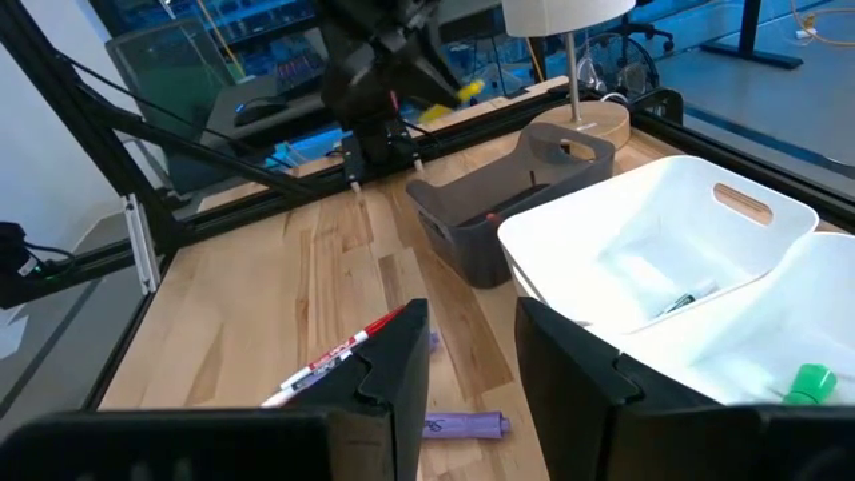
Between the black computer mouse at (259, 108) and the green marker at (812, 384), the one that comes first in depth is the green marker.
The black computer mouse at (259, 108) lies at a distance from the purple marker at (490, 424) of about 91.0 cm.
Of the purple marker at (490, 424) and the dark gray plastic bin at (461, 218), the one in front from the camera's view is the purple marker.
